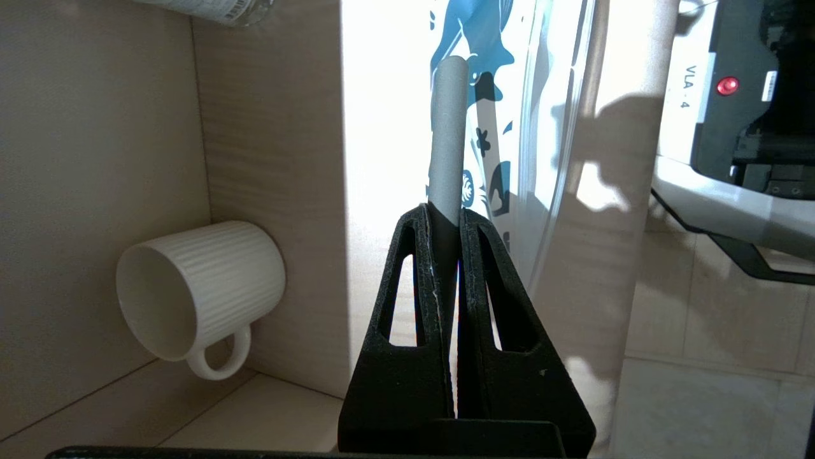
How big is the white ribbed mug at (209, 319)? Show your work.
Real span ≈ 12.2 cm
Edge pixels: (188, 231), (224, 378)
Span in the image = √((224 − 188)² + (378 − 231)²) = 151 px
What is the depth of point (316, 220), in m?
0.339
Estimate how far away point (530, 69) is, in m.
0.240
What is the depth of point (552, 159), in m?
0.251
